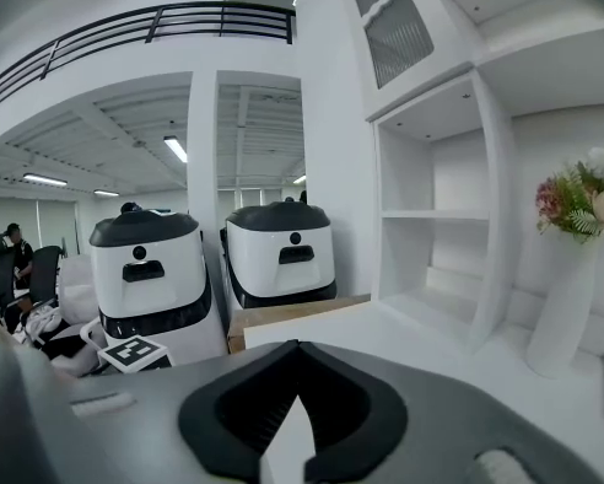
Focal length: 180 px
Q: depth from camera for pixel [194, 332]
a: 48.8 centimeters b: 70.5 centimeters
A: b
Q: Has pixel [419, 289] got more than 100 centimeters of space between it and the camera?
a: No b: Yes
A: a
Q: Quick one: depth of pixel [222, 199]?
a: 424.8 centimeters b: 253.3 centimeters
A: a
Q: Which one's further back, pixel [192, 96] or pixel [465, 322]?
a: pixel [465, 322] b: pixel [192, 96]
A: b
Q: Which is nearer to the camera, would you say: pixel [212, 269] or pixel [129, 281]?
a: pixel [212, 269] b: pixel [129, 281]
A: b
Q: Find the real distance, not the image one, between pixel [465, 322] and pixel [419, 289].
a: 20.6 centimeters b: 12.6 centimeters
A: a
